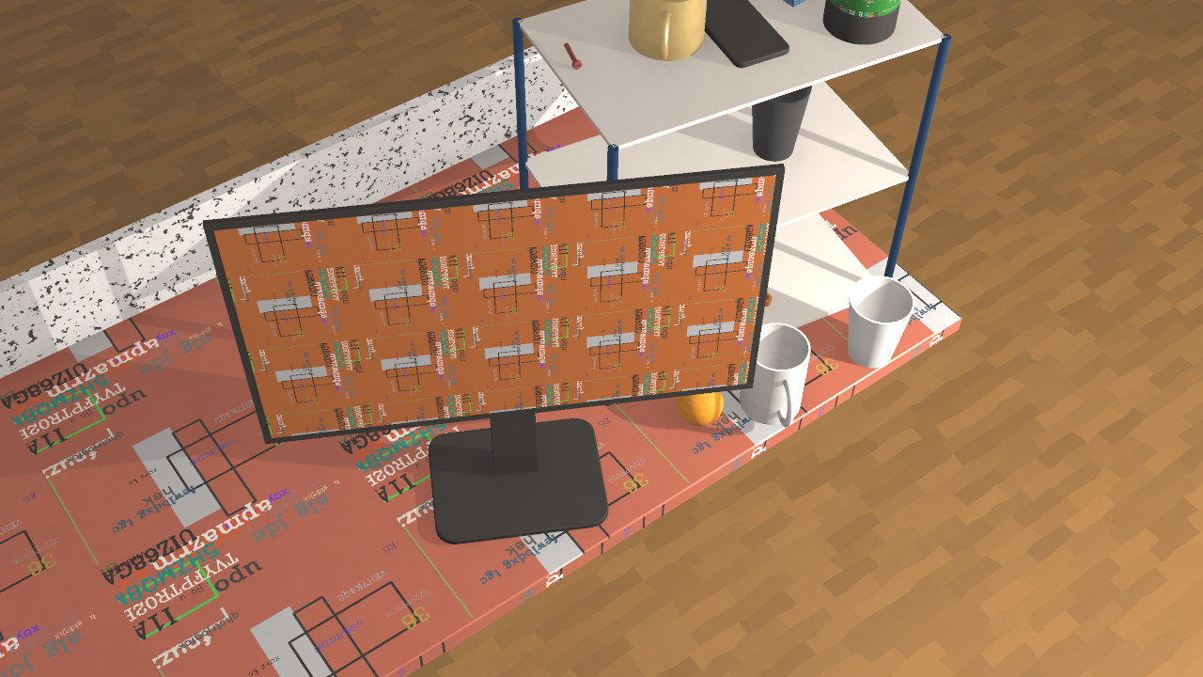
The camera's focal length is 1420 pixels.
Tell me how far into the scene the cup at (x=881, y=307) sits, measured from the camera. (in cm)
196
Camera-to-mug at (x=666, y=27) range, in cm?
160
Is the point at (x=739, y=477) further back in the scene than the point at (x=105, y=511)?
yes
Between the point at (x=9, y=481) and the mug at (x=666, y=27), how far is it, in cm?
102
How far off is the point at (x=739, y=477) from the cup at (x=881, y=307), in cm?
103
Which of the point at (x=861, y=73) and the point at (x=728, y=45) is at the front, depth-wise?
point at (x=728, y=45)
